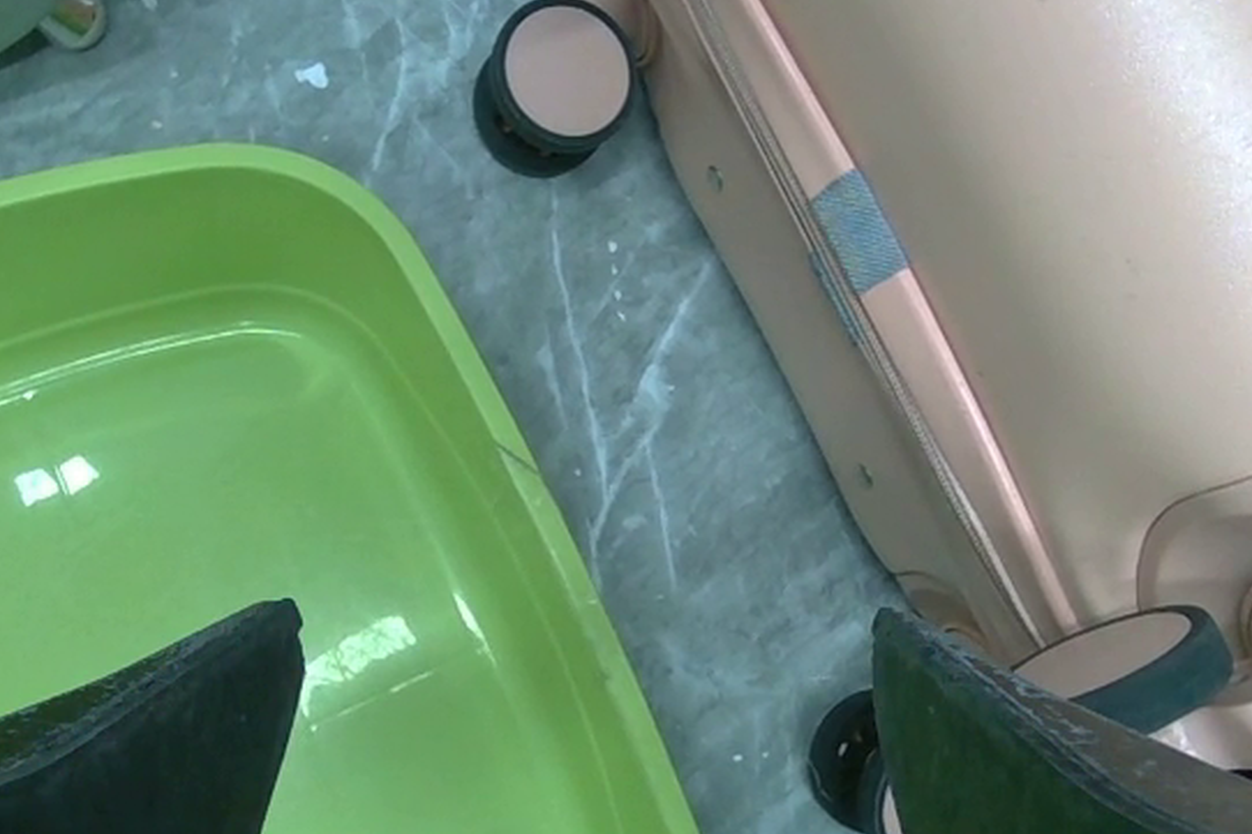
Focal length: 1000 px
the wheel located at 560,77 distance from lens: 14.2 inches.
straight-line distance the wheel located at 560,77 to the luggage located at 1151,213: 8.7 inches.
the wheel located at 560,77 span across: 2.0 inches.
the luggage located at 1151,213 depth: 8.5 inches.
